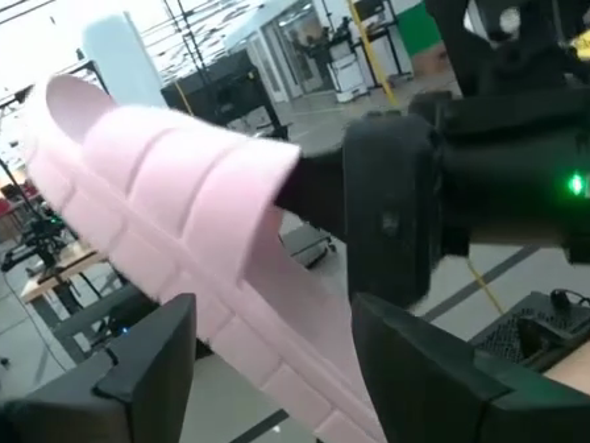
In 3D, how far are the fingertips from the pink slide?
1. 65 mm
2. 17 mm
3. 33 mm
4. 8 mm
1. 65 mm
